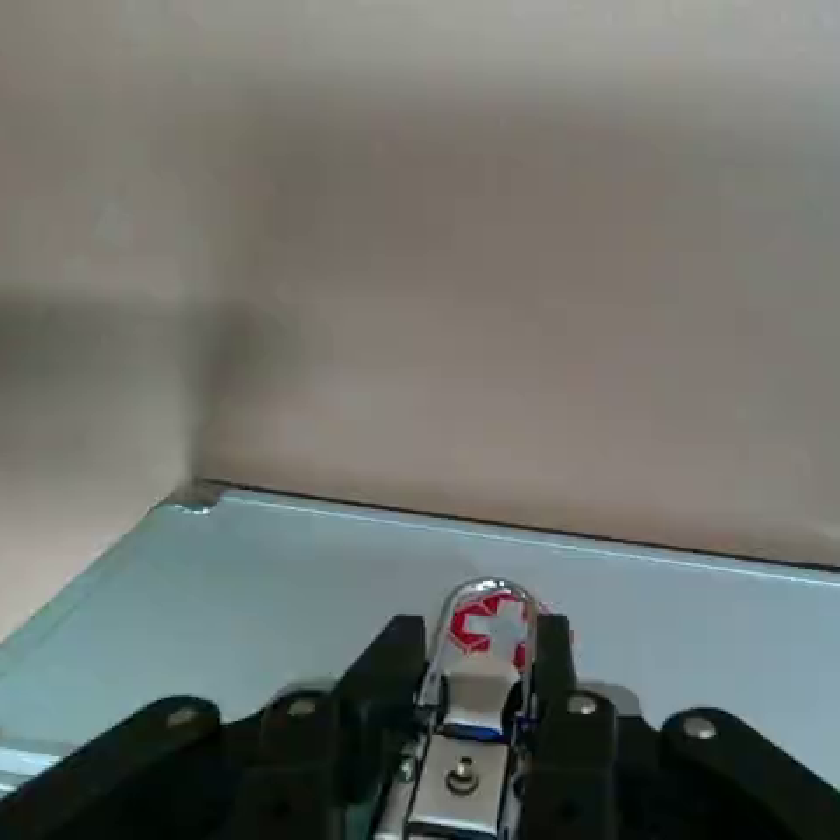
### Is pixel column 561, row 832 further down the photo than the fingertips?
yes

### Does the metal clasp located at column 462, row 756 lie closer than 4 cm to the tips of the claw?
yes

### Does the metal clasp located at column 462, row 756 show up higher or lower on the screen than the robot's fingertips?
lower

